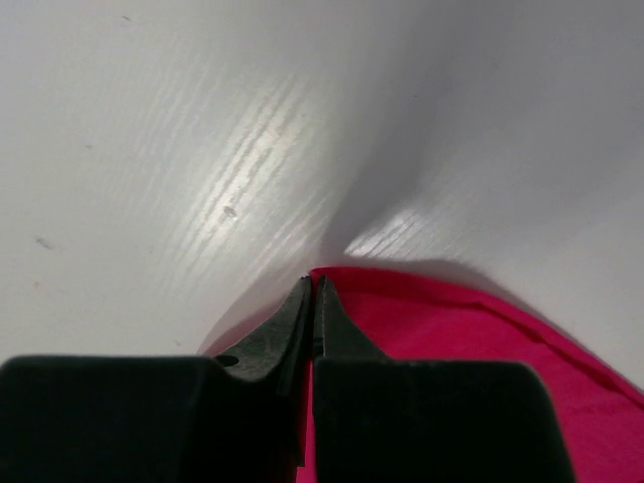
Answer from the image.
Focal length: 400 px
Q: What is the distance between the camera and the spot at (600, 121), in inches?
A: 4.6in.
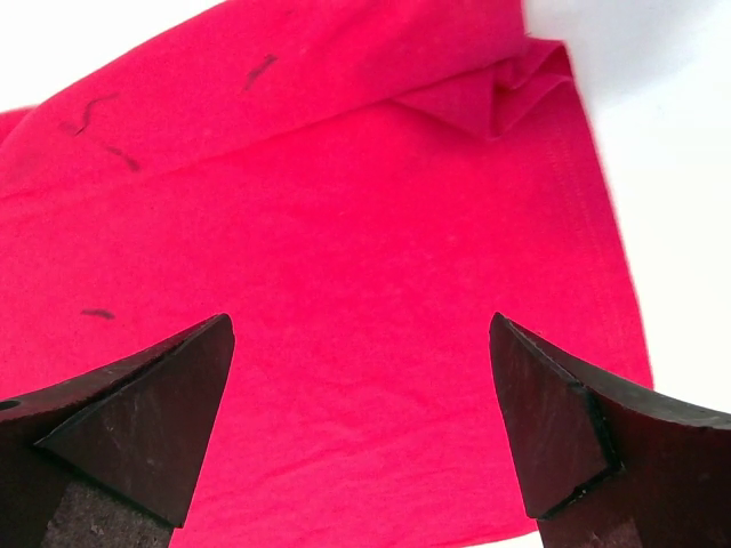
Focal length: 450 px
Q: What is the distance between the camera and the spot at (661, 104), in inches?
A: 8.0in.
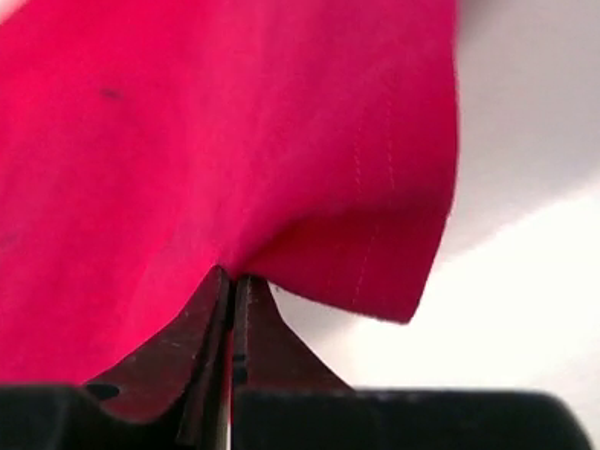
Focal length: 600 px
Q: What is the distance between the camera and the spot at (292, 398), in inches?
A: 1.3in.
